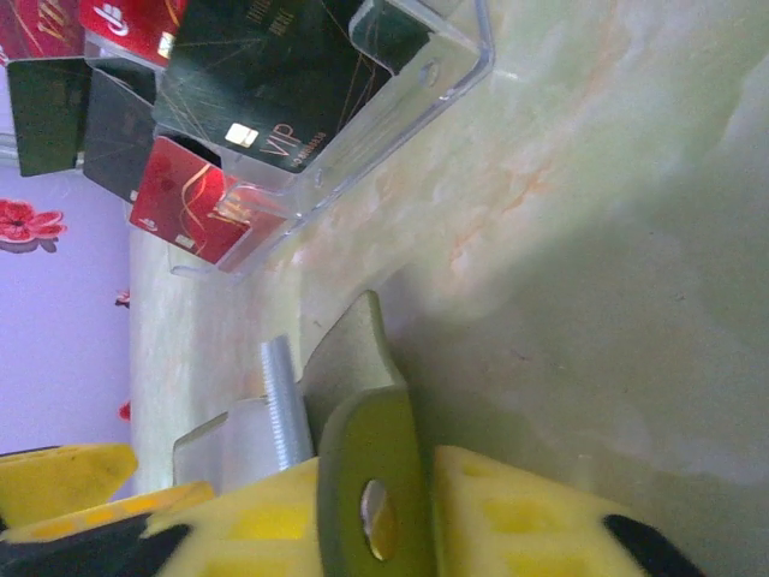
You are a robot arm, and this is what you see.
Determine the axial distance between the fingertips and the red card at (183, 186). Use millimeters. 120 millimeters forward.
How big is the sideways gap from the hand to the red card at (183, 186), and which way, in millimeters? Best guess: 85 millimeters left.
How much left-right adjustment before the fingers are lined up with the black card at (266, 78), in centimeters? Estimate: 3.7 centimeters left.
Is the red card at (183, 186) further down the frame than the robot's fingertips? No.
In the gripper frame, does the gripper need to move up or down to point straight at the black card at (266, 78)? You'd move up.
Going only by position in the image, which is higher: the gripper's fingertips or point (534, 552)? In the image, the gripper's fingertips appear higher than point (534, 552).
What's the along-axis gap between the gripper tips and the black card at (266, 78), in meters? That'd be 0.079 meters.
